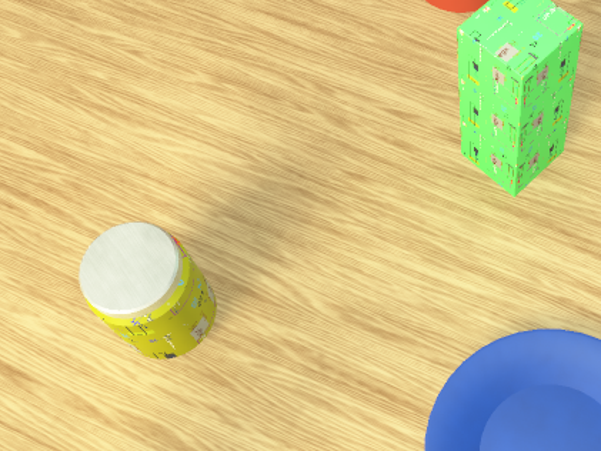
**Question:** Please estimate how far the box near <516, 83> lies from the spot at <556, 147>. Answer in metres. Reply in plain English.
**Answer:** The vector from the box near <516, 83> to the spot at <556, 147> has a length of 0.168 m.

**Question:** How far is the spot at <591, 414> to the jar near <147, 290> in metres? Reply in plain English.
**Answer:** The actual distance between the spot at <591, 414> and the jar near <147, 290> is close to 0.381 m.

**Question:** Depth to the spot at <493, 236>, please. Answer in metres. Reply in plain English.
**Answer:** The distance from the camera to the spot at <493, 236> is 0.832 m.

**Question:** How far do you reckon the spot at <570, 363> is from the spot at <536, 330> in metres? Reply in plain English.
**Answer:** Measured point to point, the spot at <570, 363> and the spot at <536, 330> are 0.040 m apart.

**Question:** How far from the camera would you say the jar near <147, 290> is in metres? Reply in plain English.
**Answer:** The jar near <147, 290> sits 0.744 m from the camera.

**Question:** Now find how far the spot at <493, 236> is from the spot at <583, 397>. Answer in metres. Reply in plain English.
**Answer:** The distance of the spot at <583, 397> from the spot at <493, 236> is about 0.172 m.

**Question:** From the camera's point of view, which is nearer: the spot at <556, 147> or the box near <516, 83>? Reply in plain English.
**Answer:** Of the spot at <556, 147> and the box near <516, 83>, the lower depth value goes to the box near <516, 83>.

